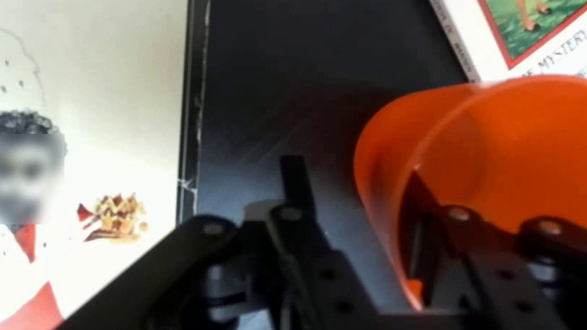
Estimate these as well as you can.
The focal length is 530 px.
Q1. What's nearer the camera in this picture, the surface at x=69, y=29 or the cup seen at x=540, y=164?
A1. The surface at x=69, y=29 is nearer the lens.

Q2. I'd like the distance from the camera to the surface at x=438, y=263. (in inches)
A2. I'd estimate 5.1 inches.

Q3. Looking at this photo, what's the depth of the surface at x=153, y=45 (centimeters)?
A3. Roughly 17.3 centimeters.

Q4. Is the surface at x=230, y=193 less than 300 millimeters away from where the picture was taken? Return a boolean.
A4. True

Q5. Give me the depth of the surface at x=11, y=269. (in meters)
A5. It's about 0.173 meters away.

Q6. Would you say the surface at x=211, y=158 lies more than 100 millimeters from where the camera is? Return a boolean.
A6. True

